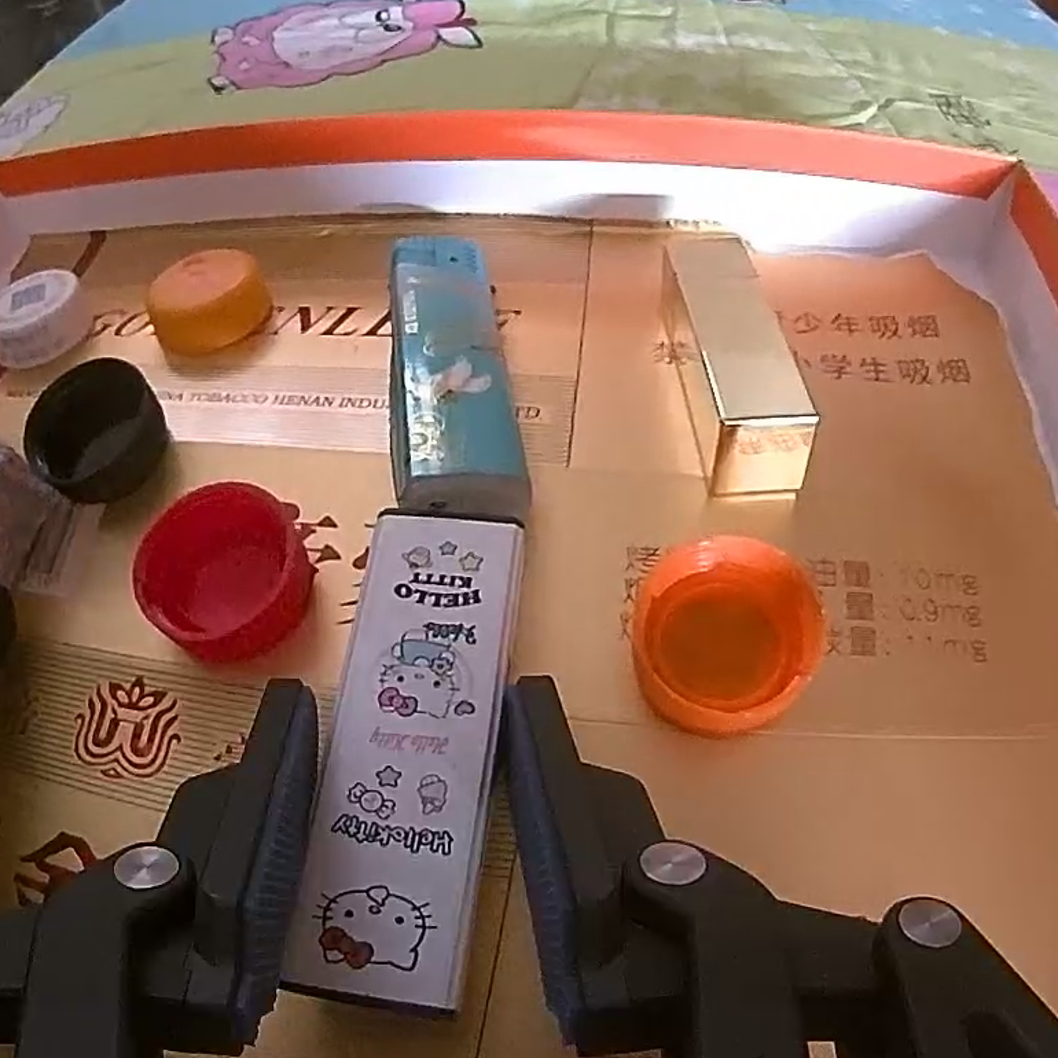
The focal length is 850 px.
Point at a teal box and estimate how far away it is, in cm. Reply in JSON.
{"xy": [458, 445], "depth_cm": 14.6}
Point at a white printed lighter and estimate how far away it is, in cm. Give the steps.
Pixel: (397, 830)
Opposite edges: (328, 743), (491, 772)
Size in pixels = sqrt((491 - 328)**2 + (772 - 743)**2) = 166 px
Physical size ~ 2.3 cm
Depth = focal length * physical size / size in pixels = 850 * 2.3 / 166 = 11.8 cm
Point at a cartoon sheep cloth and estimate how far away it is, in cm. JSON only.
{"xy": [305, 43], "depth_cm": 32.7}
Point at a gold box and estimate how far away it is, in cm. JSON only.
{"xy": [748, 403], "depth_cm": 13.7}
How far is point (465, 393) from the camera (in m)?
0.156
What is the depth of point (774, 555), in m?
0.124
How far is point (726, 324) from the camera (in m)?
0.152
